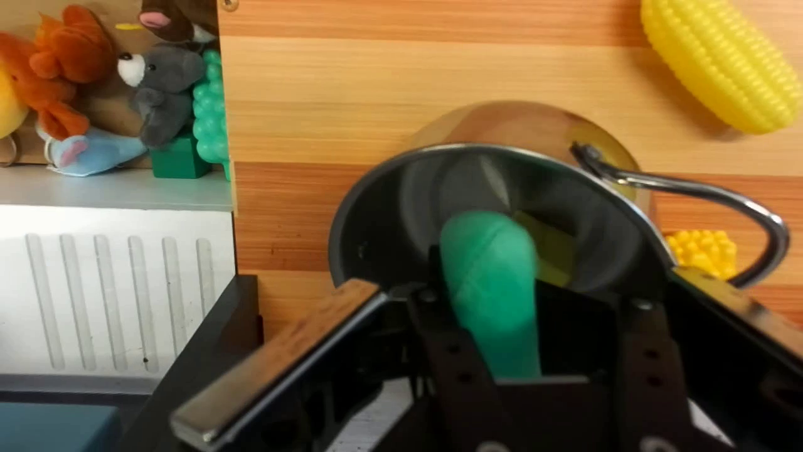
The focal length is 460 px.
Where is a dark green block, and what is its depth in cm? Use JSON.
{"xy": [177, 161], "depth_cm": 32.0}
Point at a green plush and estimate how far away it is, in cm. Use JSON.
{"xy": [489, 259], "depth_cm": 13.3}
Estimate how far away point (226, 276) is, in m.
0.266
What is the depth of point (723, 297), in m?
0.115
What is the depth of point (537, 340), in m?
0.133
